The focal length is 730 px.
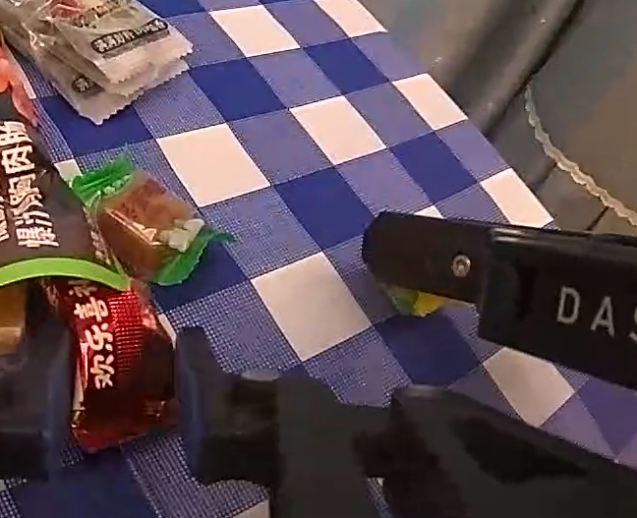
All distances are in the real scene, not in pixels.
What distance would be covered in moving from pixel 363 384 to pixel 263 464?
0.102 metres

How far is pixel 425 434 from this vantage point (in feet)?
0.294

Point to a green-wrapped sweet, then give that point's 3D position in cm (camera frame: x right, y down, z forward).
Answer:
(146,223), at (-4.4, -0.9, 18.3)

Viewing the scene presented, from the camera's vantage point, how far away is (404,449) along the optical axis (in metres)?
0.095

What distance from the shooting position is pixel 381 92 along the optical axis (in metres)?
0.285

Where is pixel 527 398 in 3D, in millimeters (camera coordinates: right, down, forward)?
(68, 45, 225)

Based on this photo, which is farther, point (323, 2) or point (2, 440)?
point (323, 2)

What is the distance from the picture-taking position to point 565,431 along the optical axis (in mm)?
224

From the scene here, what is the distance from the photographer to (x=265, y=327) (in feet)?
0.650

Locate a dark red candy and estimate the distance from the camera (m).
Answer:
(120,373), 0.139 m

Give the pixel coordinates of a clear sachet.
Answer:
(68, 14)

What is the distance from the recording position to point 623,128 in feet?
3.470

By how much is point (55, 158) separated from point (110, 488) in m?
0.097

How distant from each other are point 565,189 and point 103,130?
40.47 inches

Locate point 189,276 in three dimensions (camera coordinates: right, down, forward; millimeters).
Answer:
(-35, 5, 197)

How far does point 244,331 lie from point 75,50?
3.76 inches

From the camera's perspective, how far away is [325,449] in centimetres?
8.7

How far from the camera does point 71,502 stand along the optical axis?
0.486 ft

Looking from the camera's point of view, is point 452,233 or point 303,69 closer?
point 452,233

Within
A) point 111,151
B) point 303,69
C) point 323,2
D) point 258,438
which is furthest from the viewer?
point 323,2
